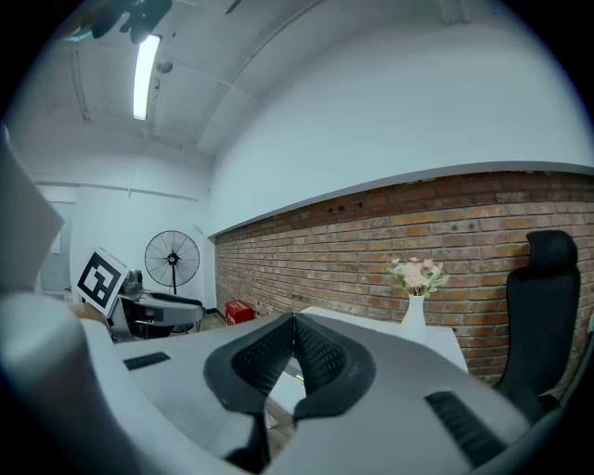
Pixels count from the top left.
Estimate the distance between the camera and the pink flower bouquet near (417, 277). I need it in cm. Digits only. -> 37.4
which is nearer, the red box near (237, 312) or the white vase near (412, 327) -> white vase
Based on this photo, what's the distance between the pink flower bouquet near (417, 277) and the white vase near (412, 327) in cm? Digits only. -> 17.7
